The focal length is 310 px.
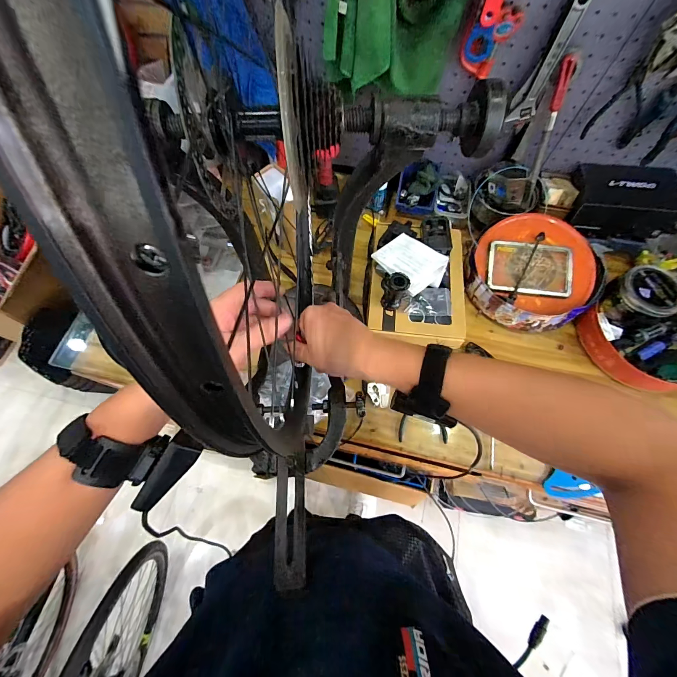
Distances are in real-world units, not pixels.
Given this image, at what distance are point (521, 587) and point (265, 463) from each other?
4.699 ft

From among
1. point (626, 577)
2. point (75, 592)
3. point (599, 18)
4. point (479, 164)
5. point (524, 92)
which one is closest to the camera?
point (626, 577)

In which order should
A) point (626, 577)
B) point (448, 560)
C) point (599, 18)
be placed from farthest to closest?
point (599, 18) → point (448, 560) → point (626, 577)

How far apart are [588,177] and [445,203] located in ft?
1.12

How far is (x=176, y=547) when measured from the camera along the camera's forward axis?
1.25 m

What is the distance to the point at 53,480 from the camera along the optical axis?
0.737 ft

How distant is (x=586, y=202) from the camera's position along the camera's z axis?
0.80m

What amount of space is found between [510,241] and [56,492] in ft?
2.86

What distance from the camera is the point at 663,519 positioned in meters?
0.20

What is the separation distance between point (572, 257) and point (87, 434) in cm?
92.7

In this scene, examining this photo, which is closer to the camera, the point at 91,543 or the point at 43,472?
the point at 43,472

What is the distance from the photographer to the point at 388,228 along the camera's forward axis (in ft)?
2.57

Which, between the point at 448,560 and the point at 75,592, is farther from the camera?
the point at 75,592

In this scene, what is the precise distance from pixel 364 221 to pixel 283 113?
701 mm

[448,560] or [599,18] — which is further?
[599,18]

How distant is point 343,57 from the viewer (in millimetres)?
632

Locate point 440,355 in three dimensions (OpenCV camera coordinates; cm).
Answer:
(9.1, 1.6, 27.5)

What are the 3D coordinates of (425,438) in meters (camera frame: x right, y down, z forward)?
(0.188, 0.217, 0.666)

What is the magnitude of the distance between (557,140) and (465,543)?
4.761ft

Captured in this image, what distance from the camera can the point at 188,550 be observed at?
127.3 centimetres

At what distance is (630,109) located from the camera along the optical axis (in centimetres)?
65.0

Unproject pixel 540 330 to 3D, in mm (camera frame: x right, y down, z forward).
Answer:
(488, -19, 745)

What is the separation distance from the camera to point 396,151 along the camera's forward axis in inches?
11.50
